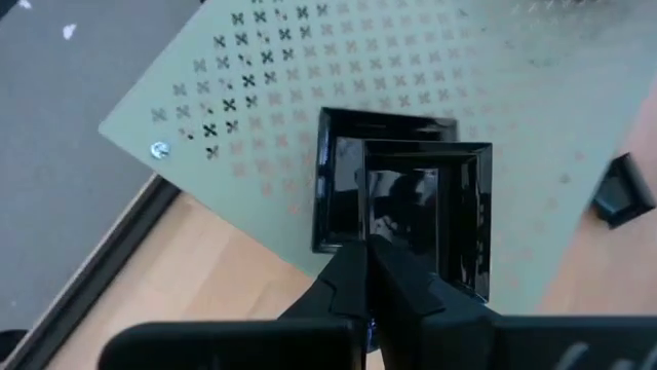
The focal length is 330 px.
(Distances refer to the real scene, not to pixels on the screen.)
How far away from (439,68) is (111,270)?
11.90 inches

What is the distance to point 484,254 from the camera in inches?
4.94

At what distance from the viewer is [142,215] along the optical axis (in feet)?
0.936

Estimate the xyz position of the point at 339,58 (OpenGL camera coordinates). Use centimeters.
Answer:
(0.4, 6.9, -17.7)

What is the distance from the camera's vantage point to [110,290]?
287 millimetres

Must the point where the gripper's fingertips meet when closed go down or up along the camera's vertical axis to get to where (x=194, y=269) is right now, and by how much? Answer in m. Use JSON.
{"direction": "down", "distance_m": 0.054}

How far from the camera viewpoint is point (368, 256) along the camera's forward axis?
0.089 metres

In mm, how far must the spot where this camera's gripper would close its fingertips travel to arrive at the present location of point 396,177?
42

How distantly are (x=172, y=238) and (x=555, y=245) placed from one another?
11.43 inches

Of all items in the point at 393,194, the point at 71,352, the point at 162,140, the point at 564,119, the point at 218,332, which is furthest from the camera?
the point at 71,352

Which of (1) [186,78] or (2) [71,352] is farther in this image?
(2) [71,352]

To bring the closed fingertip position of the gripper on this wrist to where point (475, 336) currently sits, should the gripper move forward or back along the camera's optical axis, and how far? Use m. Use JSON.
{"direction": "back", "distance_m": 0.070}

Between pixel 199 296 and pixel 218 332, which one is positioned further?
pixel 199 296

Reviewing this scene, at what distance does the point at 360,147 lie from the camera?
0.149m

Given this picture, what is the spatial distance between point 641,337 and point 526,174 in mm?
164

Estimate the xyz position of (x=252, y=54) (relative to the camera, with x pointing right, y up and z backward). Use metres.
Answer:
(-0.041, 0.069, -0.171)

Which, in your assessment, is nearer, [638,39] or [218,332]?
[218,332]

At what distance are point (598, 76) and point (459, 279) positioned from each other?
0.159 metres

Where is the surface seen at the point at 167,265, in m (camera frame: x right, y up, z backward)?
(-0.146, -0.069, -0.295)

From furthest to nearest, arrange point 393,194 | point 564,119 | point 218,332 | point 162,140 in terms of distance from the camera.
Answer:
point 564,119 → point 162,140 → point 393,194 → point 218,332

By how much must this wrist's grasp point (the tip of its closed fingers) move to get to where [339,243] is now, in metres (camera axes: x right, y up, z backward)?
(-0.007, -0.004, -0.033)

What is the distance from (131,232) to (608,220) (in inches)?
18.14

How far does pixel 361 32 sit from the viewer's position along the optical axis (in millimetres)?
180

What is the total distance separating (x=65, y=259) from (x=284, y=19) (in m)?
0.294

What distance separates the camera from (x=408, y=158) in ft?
0.437

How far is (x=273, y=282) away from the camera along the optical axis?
11.93 inches

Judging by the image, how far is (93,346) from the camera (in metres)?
0.280
